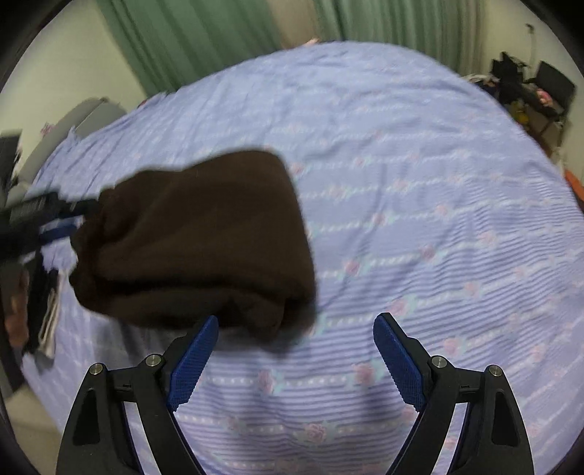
Operator: I'm wondering how far the surface at (179, 85) is from the surface at (379, 414).
Robot: Somewhere around 2.40 m.
Operator: Could you figure out which of the surface at (460, 149) and the surface at (379, 414) is farther away?
Robot: The surface at (460, 149) is further away.
Operator: What's the depth to the surface at (179, 85)?
Robot: The surface at (179, 85) sits about 1.44 m away.
Operator: From this vantage point, how far off is the surface at (358, 297)?
Robot: Approximately 0.19 m.
Operator: Depth reading at the surface at (326, 265)?
Robot: The surface at (326, 265) sits about 0.21 m away.
